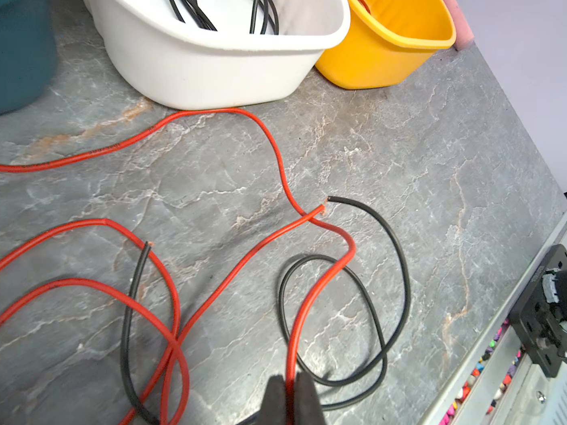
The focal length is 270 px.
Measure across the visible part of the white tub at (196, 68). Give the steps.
Physical size ≈ 12.6 cm
Opposite edges: (108, 54), (320, 54)
Size in pixels = 320 − 108 = 212 px
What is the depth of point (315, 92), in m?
0.251
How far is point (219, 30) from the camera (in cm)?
21.7
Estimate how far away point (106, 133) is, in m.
0.157
